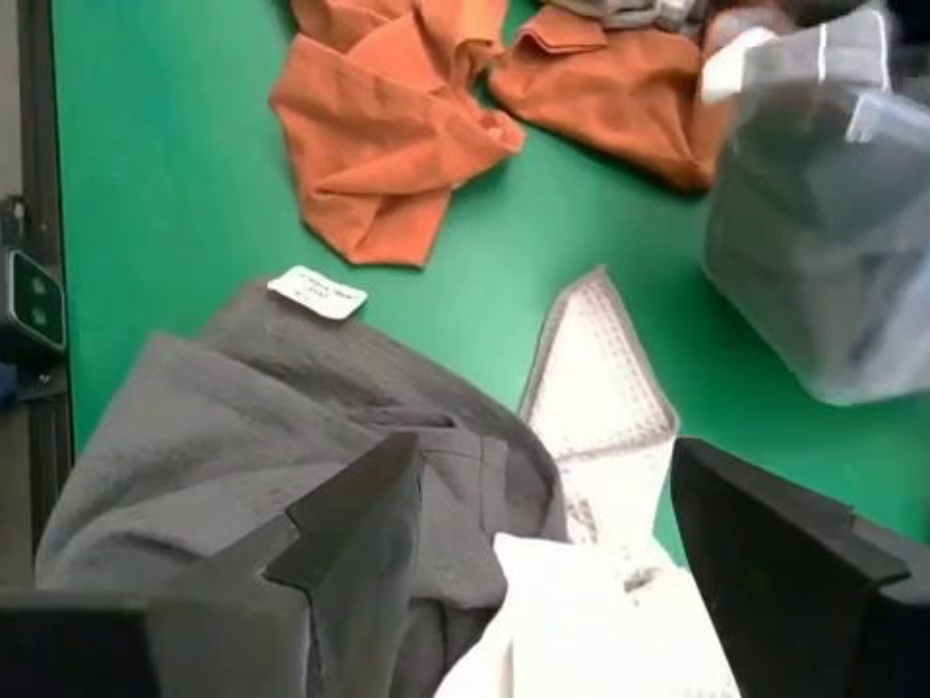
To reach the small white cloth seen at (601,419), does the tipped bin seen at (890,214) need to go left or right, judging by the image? Left
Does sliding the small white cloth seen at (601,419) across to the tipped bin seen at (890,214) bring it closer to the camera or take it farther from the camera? Closer
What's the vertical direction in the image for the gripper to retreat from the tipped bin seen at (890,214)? Down
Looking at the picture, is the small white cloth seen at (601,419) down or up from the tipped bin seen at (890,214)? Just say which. Down
